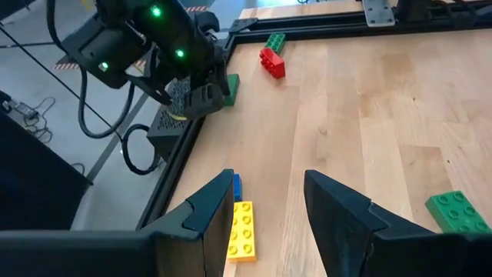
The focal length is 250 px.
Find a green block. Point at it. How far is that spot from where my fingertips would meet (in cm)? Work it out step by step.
Where the fingertips would meet: at (271, 184), depth ≈ 11.0 cm
Green block: at (457, 216), depth ≈ 24.7 cm
Ahead = object depth - fingertip depth = 24.7 - 11.0 = 13.7 cm
Right of the fingertips ≈ 19.9 cm
Down from the fingertips ≈ 5.7 cm
Straight-line distance = √(ahead² + right² + down²) = √(13.7² + 19.9² + 5.7²) = 24.8 cm
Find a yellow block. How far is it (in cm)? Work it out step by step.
Position in the image: (241, 253)
Edge pixels: (239, 201), (241, 261)
Apparent span = √((241 - 239)² + (261 - 201)²) = 60 px
True span ≈ 6.6 cm
Depth = focal length · true span / apparent span = 250 · 6.6 / 60 = 27.5 cm
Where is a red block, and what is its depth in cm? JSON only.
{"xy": [272, 61], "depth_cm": 45.8}
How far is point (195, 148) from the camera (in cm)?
39.7
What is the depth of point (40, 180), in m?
1.204
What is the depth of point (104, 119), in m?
1.889
